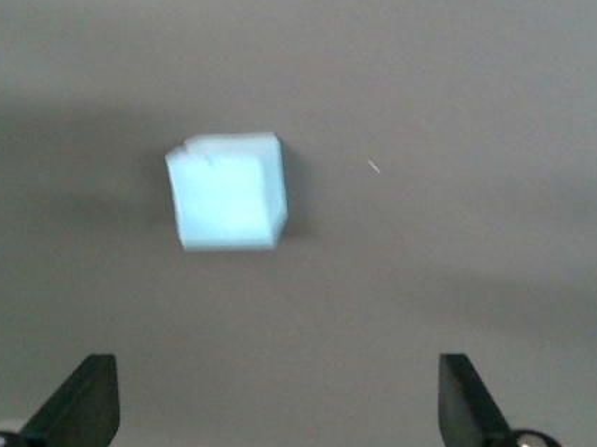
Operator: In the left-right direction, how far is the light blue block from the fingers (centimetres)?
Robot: I'd say 3.7 centimetres to the left.
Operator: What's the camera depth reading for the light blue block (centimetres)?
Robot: The camera is 34.9 centimetres from the light blue block.
